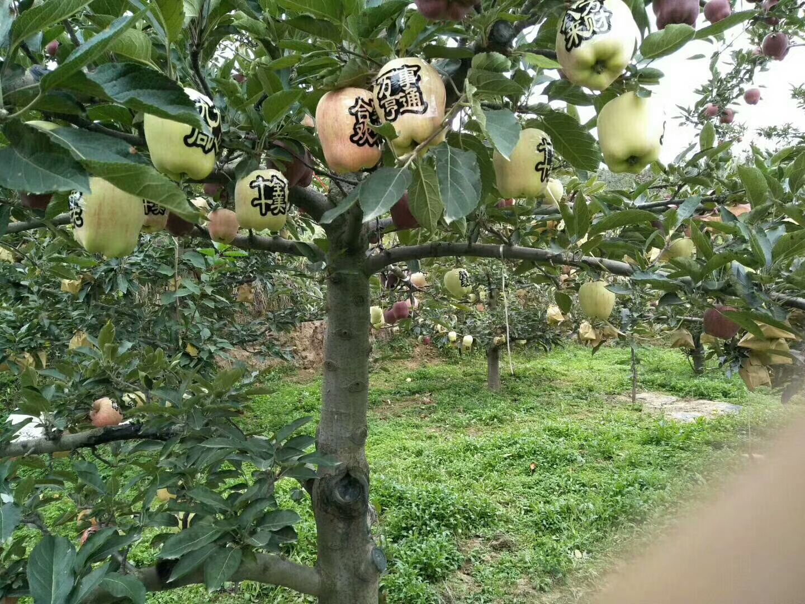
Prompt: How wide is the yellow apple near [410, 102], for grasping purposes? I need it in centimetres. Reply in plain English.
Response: The yellow apple near [410, 102]: about 7.7 cm.

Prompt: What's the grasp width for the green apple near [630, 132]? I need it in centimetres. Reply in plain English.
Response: Around 7.6 cm, I'd say.

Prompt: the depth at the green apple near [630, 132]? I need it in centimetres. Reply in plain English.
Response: The camera is 67.3 cm from the green apple near [630, 132].

